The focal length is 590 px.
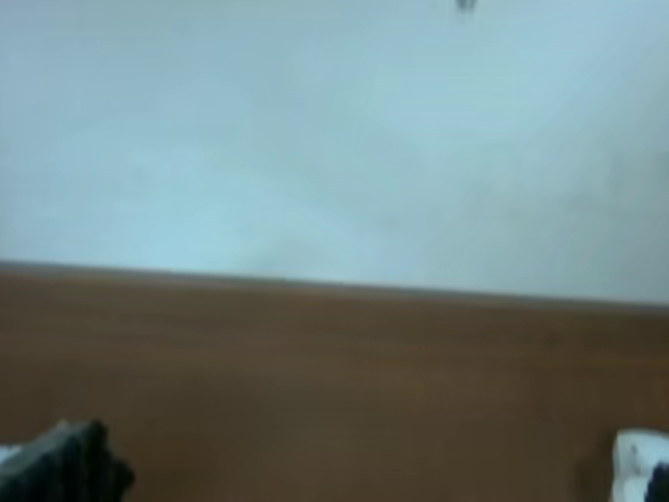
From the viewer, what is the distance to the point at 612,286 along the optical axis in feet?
2.055

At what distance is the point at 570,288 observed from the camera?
641 mm

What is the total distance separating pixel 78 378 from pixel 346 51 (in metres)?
0.436

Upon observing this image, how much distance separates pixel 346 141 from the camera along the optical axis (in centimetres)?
58.3

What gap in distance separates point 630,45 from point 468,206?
0.214 m

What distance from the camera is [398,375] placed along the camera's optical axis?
0.600 metres

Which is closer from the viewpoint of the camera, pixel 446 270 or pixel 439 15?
pixel 439 15

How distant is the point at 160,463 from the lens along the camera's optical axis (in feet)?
1.812

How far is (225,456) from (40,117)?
40.1 cm

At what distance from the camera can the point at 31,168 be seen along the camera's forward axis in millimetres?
695

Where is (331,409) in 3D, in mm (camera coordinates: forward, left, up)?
(578, 1, -155)

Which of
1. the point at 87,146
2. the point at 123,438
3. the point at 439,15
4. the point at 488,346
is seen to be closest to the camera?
the point at 439,15

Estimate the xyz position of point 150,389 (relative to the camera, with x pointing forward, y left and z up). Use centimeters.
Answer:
(62.2, 18.6, -14.2)

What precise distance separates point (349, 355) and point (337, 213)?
0.154 meters

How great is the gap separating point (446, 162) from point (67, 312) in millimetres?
480

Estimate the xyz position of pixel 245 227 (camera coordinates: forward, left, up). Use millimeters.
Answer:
(683, 99, 27)

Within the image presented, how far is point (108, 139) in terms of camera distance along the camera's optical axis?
0.646 metres

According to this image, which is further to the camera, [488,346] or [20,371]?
[20,371]

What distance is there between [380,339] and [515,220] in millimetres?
194

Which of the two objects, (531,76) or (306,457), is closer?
(531,76)

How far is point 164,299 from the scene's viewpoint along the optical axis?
2.382 ft

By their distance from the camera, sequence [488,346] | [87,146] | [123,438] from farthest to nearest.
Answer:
1. [87,146]
2. [488,346]
3. [123,438]

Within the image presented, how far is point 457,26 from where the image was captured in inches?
19.18
